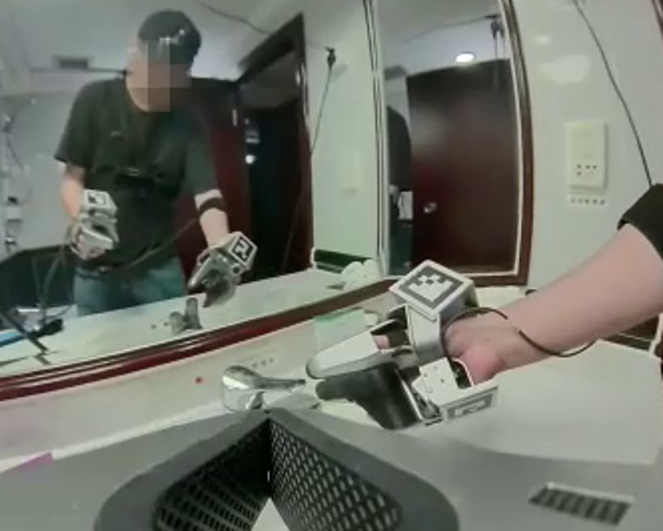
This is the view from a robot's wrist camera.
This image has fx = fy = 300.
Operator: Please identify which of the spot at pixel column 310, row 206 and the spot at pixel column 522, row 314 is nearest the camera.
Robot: The spot at pixel column 522, row 314.
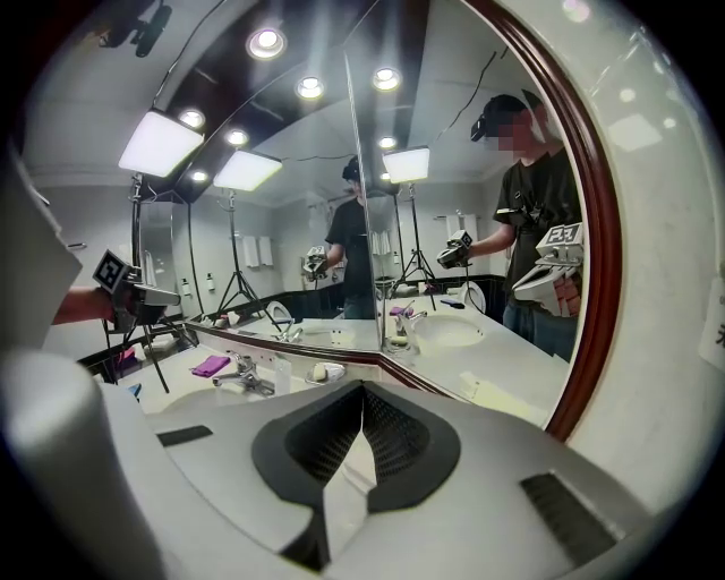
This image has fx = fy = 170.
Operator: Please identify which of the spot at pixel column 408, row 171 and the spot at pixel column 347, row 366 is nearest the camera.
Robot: The spot at pixel column 347, row 366.
